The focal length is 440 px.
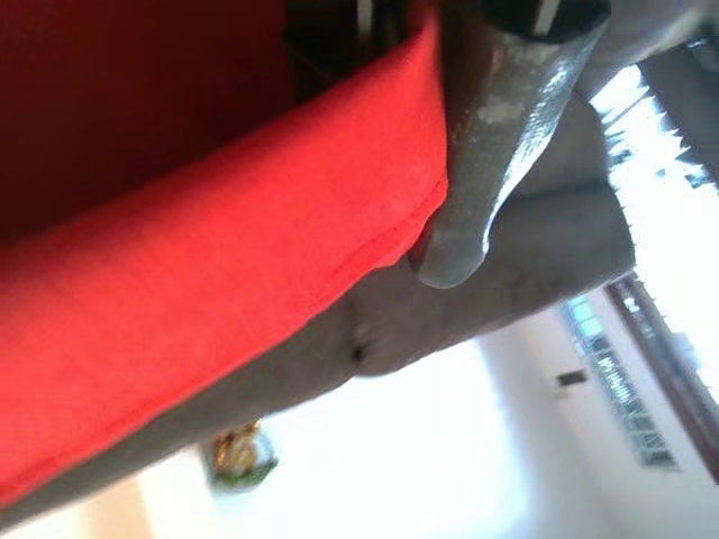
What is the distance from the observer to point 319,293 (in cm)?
6.2

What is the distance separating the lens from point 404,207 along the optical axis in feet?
0.199

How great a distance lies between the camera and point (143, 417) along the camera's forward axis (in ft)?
0.214

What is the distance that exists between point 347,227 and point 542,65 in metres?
0.030

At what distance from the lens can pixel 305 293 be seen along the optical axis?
62 millimetres

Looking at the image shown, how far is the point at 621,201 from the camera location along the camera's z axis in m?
0.958

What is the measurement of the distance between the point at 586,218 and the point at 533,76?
941 mm

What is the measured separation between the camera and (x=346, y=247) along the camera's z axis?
0.060 meters

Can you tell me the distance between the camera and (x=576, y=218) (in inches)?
34.48

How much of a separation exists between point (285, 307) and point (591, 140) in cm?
102.7

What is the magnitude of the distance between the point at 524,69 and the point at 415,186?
19 mm

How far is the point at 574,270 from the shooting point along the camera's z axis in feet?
2.903

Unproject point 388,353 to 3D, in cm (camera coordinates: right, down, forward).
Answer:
(4.4, 14.0, 79.9)

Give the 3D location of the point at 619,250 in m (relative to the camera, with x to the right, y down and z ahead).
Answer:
(0.540, -0.052, 0.929)

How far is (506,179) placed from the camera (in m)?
0.062

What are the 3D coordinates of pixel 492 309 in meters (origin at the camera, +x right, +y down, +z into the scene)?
(0.246, 0.065, 0.846)

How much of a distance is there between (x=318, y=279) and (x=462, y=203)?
0.079 ft
